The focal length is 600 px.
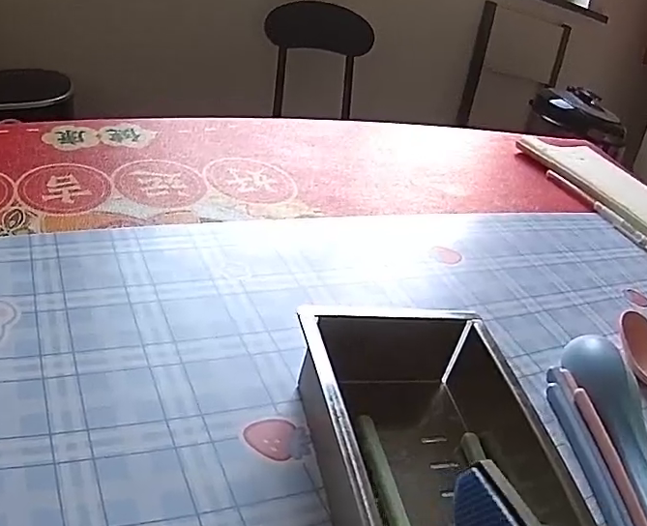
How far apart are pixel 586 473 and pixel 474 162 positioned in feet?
1.349

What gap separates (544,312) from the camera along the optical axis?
1.304ft

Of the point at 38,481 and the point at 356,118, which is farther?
the point at 356,118

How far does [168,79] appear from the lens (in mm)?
1225

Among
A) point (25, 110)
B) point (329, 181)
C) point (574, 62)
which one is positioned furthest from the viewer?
point (574, 62)

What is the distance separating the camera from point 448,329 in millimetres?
292

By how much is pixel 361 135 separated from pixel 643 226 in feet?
1.048

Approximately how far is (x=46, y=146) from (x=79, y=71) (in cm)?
78.1

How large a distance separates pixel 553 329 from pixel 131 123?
0.406 m

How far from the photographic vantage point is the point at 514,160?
0.672 meters

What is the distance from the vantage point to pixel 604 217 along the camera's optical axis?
23.17 inches

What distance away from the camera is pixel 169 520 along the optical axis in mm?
205

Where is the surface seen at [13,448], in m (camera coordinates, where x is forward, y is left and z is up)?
(0.211, 0.125, -0.076)

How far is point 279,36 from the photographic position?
1.235m

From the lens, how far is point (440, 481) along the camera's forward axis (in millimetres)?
253

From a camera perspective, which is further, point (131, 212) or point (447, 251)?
point (447, 251)

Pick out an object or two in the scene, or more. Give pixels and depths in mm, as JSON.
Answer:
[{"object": "chair", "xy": [319, 27], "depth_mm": 1241}]

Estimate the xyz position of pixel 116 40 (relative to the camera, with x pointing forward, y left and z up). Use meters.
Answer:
(1.126, 0.413, 0.472)
